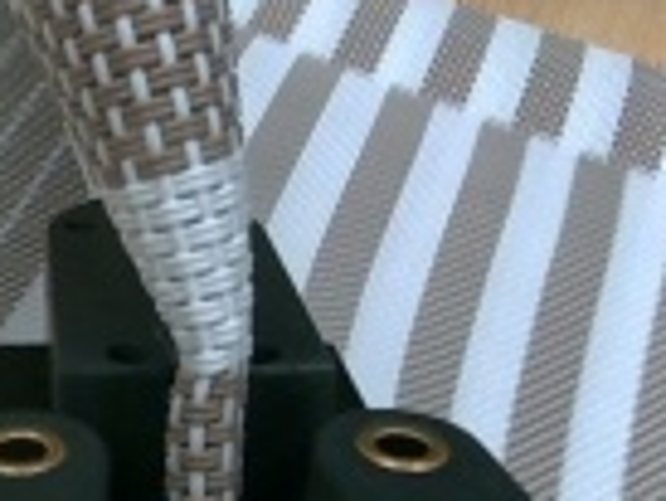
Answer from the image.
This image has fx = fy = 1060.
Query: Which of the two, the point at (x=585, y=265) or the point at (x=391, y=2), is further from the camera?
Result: point at (x=391, y=2)
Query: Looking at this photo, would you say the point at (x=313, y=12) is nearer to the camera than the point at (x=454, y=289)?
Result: No
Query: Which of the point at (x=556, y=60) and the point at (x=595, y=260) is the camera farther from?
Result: point at (x=556, y=60)
